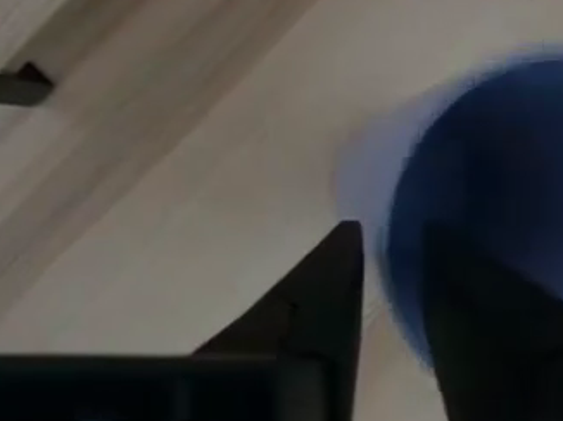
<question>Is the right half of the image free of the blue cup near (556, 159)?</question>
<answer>No</answer>
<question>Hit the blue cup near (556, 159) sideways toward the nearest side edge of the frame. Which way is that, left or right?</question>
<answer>Right</answer>
